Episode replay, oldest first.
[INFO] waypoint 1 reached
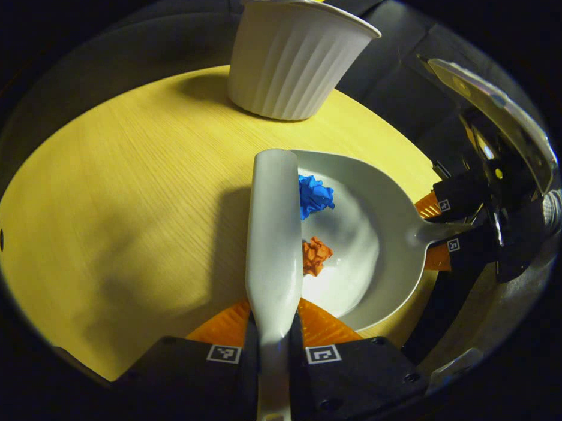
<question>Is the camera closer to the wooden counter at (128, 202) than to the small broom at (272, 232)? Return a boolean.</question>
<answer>false</answer>
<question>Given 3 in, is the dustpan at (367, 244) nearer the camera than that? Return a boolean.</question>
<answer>false</answer>
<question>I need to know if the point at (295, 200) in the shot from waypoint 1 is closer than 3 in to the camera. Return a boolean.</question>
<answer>false</answer>
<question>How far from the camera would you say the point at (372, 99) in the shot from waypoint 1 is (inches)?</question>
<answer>approx. 21.1 in</answer>
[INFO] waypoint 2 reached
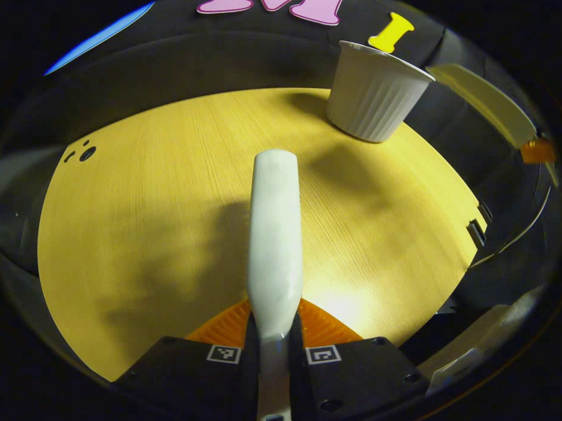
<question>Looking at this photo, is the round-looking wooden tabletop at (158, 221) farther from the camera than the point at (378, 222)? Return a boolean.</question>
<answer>false</answer>
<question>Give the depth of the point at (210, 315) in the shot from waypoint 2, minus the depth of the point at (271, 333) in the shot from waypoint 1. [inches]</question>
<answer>2.9 in</answer>
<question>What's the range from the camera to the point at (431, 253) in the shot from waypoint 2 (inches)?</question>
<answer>approx. 9.7 in</answer>
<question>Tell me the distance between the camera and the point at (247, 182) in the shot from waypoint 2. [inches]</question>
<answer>approx. 10.1 in</answer>
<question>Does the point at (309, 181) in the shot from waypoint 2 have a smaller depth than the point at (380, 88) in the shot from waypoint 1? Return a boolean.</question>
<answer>true</answer>
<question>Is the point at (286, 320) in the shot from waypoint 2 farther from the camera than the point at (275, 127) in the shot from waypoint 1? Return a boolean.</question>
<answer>false</answer>
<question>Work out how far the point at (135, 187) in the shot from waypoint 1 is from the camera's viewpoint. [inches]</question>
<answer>approx. 6.1 in</answer>
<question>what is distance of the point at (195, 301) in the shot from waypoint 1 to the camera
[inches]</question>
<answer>approx. 5.3 in</answer>
